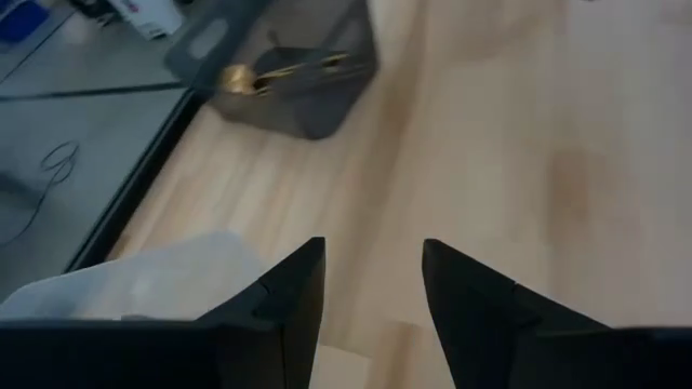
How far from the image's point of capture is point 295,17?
39.6cm

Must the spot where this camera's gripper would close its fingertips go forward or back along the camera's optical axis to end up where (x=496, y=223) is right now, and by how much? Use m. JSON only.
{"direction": "forward", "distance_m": 0.118}

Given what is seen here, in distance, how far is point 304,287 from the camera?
7.2 cm

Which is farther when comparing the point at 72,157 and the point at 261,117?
the point at 72,157

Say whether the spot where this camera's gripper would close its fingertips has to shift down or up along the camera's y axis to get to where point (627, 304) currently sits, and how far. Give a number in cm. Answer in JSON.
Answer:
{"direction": "down", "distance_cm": 3.6}

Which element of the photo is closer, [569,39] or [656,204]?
[656,204]

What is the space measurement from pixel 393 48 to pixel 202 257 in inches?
10.86

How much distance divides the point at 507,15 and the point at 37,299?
0.46 meters

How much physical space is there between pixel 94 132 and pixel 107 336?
107.79 inches

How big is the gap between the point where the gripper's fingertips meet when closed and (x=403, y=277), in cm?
12.5

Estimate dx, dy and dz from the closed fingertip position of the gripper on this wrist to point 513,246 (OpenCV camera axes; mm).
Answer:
(92, 11, 107)

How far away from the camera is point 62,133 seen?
2.36 m

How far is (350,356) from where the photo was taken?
0.21 metres

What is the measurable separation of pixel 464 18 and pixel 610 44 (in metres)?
0.13

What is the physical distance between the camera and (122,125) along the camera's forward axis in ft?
7.03

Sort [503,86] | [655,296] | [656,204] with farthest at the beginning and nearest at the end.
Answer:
[503,86] > [656,204] > [655,296]

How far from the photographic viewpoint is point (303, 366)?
7.5cm

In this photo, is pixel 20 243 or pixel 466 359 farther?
pixel 20 243

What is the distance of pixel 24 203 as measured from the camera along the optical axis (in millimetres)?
2025

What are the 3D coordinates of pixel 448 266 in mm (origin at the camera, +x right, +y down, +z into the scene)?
(24, 17, 85)

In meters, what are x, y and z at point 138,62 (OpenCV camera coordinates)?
(-1.606, -1.045, 2.660)

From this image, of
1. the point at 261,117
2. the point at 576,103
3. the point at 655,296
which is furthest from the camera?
the point at 261,117

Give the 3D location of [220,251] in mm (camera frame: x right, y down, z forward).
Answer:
(-106, 44, 288)

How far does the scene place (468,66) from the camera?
1.028 ft

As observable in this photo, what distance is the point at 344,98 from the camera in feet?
1.06

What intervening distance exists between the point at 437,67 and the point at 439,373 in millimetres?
259

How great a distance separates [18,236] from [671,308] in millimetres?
2576
